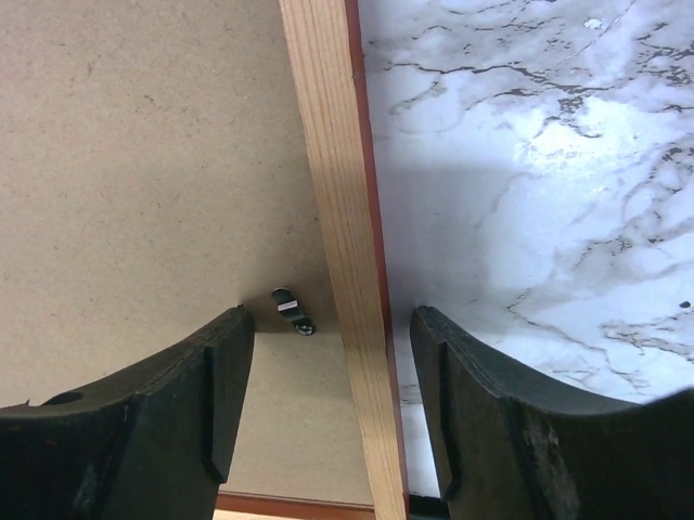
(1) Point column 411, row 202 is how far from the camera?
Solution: 12.9 cm
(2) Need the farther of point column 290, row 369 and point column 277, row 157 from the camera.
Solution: point column 290, row 369
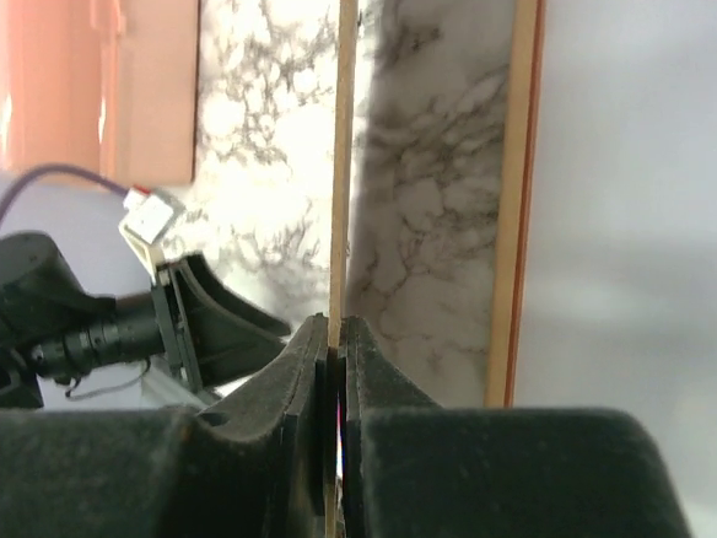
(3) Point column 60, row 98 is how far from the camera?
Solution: 52.0 cm
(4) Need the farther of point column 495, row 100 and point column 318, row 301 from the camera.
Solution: point column 318, row 301
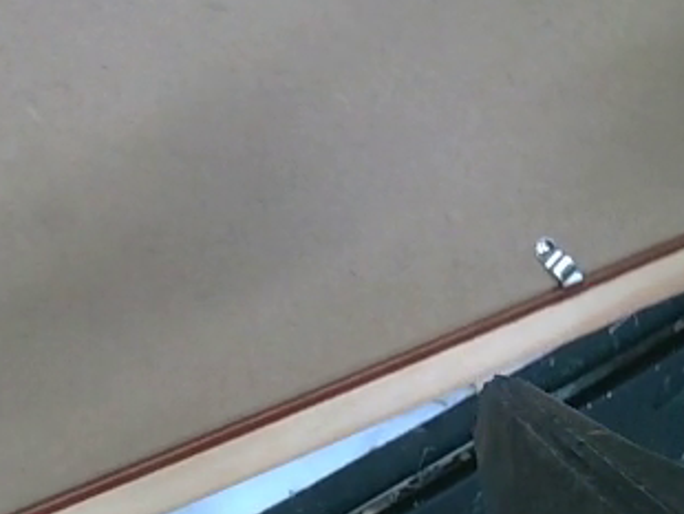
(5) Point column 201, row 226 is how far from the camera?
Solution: 26.1 cm
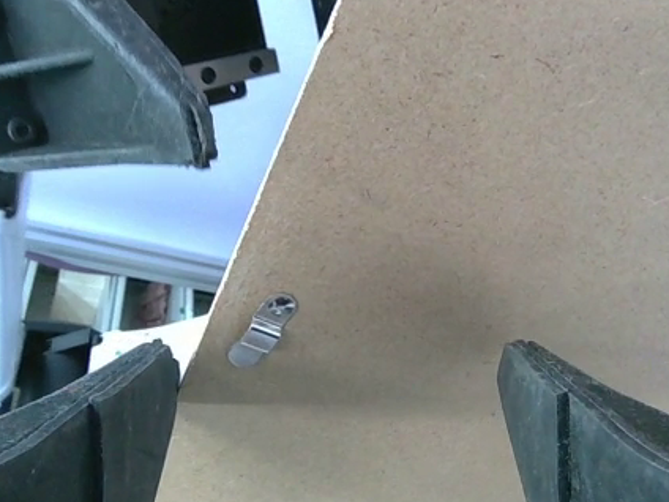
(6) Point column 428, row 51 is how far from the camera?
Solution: 11.3 cm
